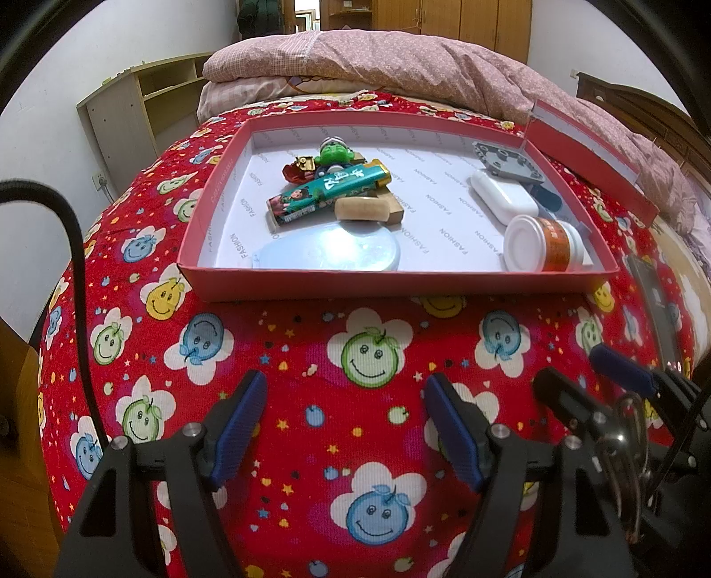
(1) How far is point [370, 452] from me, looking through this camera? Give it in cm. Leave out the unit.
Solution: 10.4
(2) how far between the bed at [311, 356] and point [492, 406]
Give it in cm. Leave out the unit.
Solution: 9.1
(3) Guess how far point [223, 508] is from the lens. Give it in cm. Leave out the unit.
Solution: 8.8
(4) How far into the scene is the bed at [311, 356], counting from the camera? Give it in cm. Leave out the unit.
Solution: 12.5
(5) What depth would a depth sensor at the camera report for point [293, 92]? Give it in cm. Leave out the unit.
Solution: 52.6
